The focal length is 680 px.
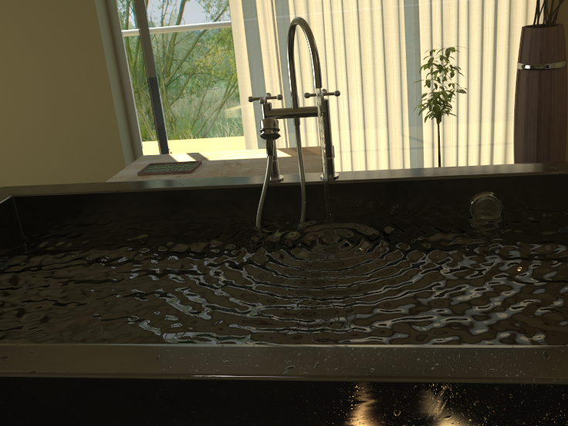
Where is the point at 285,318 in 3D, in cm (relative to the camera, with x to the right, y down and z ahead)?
(0, 22, 144)

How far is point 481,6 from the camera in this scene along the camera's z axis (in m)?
3.72

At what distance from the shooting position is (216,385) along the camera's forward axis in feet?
3.44

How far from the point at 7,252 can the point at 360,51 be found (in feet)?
8.25

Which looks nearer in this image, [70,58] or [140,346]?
[140,346]

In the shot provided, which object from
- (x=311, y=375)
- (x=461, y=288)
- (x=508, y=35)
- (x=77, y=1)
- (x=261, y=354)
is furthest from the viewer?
(x=77, y=1)

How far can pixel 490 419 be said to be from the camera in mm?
982

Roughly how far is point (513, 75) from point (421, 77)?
51 cm

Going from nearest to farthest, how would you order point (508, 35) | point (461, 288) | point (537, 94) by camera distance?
point (461, 288), point (537, 94), point (508, 35)

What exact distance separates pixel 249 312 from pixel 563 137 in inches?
89.7

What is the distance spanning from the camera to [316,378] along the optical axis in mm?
1011

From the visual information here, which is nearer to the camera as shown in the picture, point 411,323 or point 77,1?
point 411,323

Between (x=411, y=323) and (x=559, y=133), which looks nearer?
(x=411, y=323)

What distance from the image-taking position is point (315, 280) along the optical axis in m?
1.58

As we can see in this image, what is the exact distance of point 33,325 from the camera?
1532 mm

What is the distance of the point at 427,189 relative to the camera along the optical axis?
6.18 feet

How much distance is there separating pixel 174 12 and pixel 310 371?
362 cm

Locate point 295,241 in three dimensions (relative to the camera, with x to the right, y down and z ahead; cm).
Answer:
(3, 8, 185)

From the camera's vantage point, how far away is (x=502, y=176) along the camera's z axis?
183 centimetres

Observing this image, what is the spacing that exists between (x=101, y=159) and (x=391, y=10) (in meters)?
2.08

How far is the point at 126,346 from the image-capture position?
1157mm

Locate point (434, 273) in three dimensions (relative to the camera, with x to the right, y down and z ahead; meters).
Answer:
(0.34, 0.14, 1.55)

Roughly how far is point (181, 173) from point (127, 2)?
143 cm
